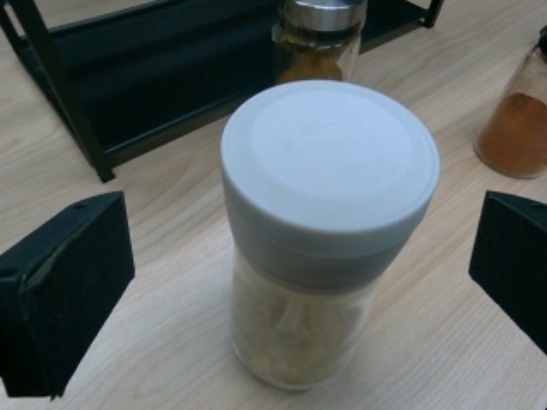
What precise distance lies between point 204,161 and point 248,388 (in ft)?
0.564

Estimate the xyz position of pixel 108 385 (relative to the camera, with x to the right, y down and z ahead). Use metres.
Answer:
(-0.085, 0.093, 0.189)

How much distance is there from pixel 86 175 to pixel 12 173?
0.055 meters

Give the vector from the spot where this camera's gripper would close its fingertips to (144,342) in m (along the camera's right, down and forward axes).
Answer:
(-0.080, 0.068, 0.090)

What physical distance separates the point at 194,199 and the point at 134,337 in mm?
104

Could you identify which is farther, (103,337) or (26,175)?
(26,175)

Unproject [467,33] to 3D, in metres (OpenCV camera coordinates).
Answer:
(0.225, -0.200, 0.429)

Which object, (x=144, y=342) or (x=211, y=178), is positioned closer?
(x=144, y=342)

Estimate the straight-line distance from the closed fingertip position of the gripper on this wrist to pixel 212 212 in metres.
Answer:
0.159

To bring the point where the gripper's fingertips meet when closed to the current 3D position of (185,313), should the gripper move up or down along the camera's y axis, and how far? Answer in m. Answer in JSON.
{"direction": "down", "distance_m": 0.056}

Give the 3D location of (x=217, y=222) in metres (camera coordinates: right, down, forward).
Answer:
(-0.039, 0.012, 0.258)

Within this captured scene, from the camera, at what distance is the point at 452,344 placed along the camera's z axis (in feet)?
0.679

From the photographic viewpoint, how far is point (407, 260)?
0.241 m

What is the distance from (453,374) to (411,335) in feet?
0.091

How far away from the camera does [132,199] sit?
26.9 cm

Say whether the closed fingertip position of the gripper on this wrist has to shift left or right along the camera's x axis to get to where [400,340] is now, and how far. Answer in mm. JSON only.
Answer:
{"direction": "right", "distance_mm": 62}

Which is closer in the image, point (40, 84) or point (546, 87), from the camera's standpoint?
point (546, 87)

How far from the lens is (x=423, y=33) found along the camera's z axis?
42.7 centimetres

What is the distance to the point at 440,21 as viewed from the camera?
0.446 meters

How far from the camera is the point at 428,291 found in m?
0.227

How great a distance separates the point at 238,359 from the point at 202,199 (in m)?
0.118

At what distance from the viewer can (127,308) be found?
0.216 meters

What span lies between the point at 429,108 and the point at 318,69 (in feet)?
0.459

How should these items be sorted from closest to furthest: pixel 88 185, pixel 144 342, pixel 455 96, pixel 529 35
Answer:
pixel 144 342
pixel 88 185
pixel 455 96
pixel 529 35

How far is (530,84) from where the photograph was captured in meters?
0.243

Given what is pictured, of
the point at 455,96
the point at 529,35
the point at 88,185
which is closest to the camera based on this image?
the point at 88,185

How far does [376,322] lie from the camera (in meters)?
0.214
